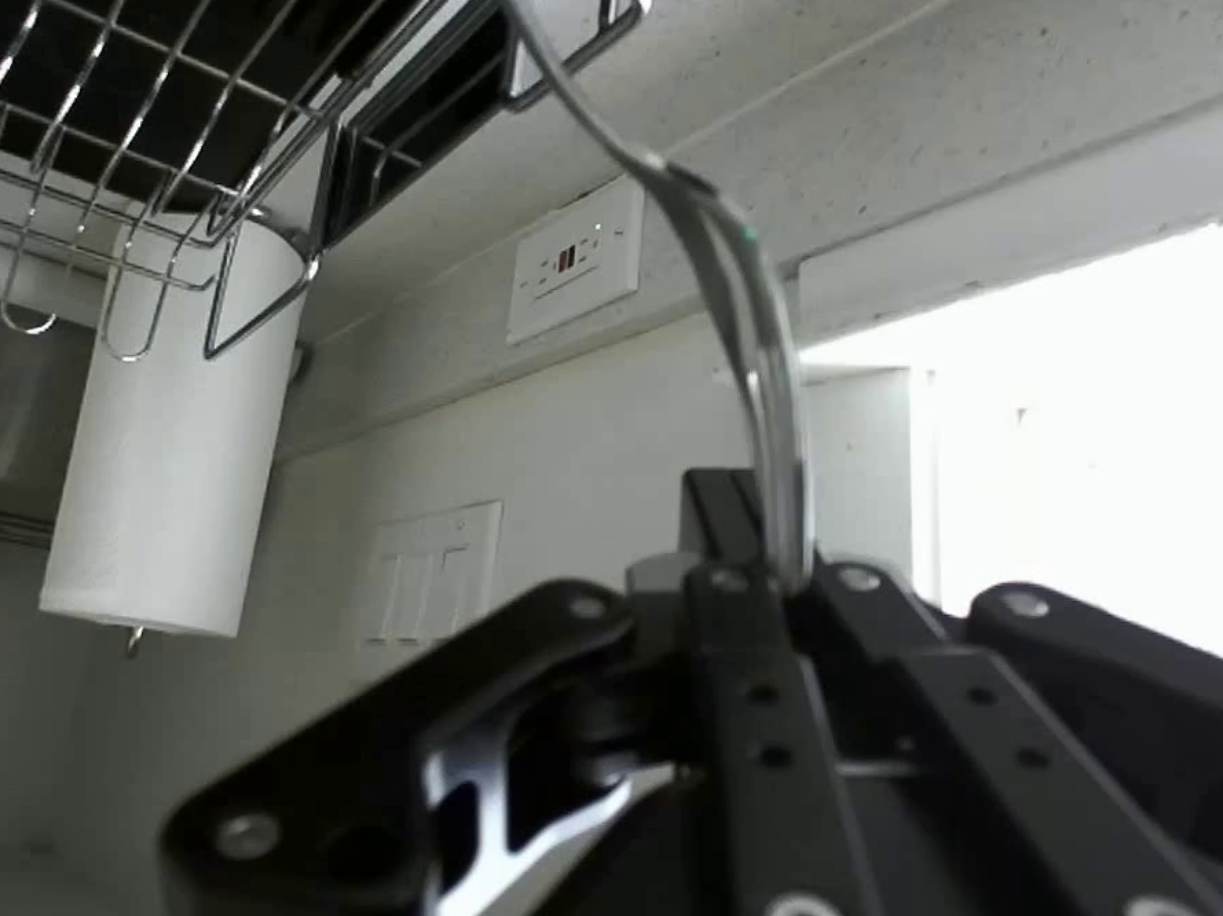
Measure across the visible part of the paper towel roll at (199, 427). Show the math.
True span ≈ 12.8 cm
Endpoints: (81, 402), (275, 444)
Apparent span = √((275 - 81)² + (444 - 402)²) = 198 px
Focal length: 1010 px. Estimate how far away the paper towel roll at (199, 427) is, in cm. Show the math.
Distance = focal length × true span / apparent span = 1010 × 12.8 / 198 = 65.3 cm
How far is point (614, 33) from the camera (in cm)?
25.5
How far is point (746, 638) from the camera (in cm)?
11.0
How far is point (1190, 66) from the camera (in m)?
0.359
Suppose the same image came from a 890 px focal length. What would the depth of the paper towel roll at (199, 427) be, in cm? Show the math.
Distance = focal length × true span / apparent span = 890 × 12.8 / 198 = 57.5 cm
